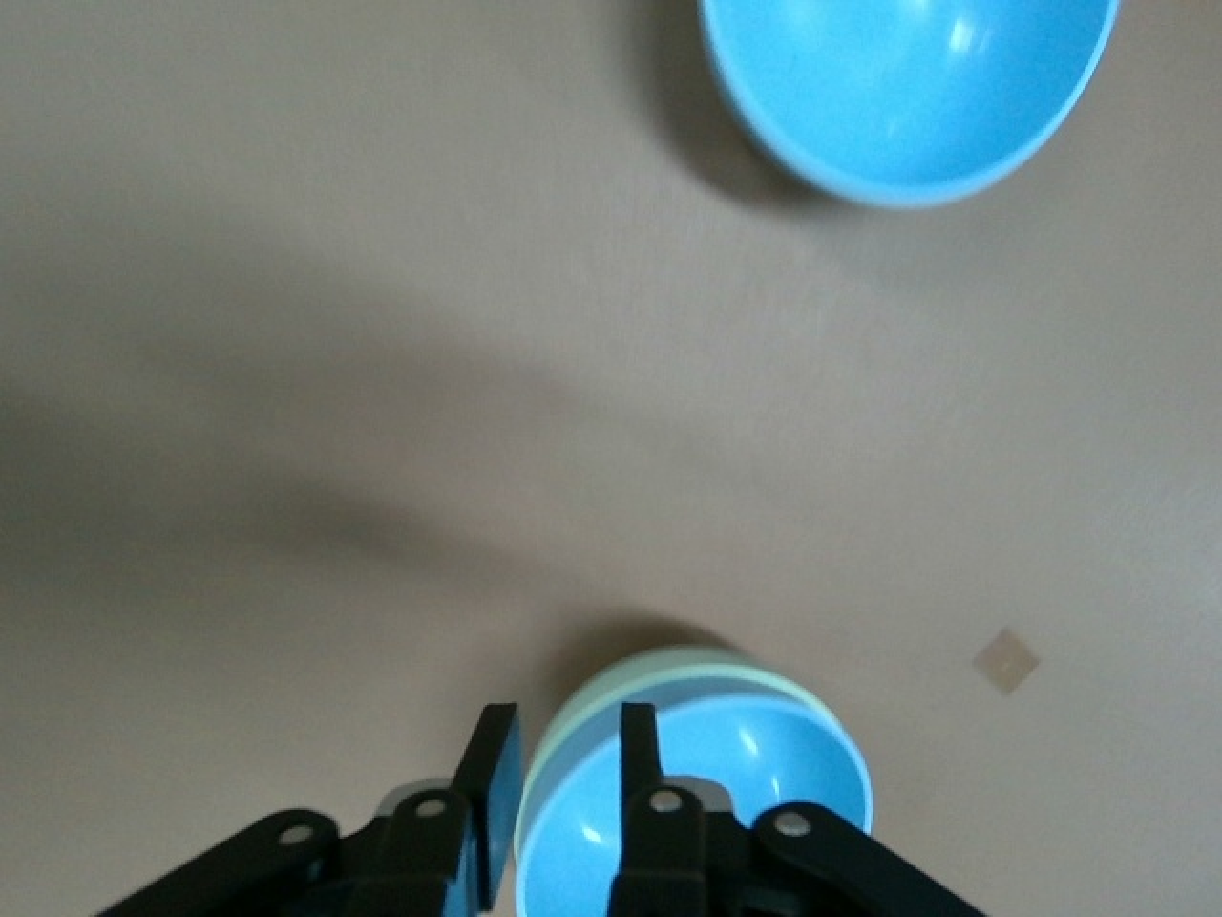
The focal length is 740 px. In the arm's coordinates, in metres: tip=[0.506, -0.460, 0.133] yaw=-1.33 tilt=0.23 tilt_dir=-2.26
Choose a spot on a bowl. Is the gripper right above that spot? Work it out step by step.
Bowl: pixel (898, 104)
Going straight down, the gripper lands at: (541, 527)
Error right in the image ≈ 0.133 m
Error up in the image ≈ 0.156 m
Image right, in the arm's axes = (cos(yaw), sin(yaw)) = (cos(-1.33), sin(-1.33)) = (0.238, -0.971)
Image up, in the arm's axes = (-sin(yaw), cos(yaw)) = (0.971, 0.238)
Move = error right × image right + error up × image up = 0.133 × (0.238, -0.971) + 0.156 × (0.971, 0.238) = (0.183, -0.092) m
Target = tip + move = (0.506, -0.460) + (0.183, -0.092) = (0.689, -0.552) m
Distance to move = √(0.183² + (-0.092)²) = 0.205 m
Lined up (within 0.02 m)? 0.205 ≥ 0.02, so no
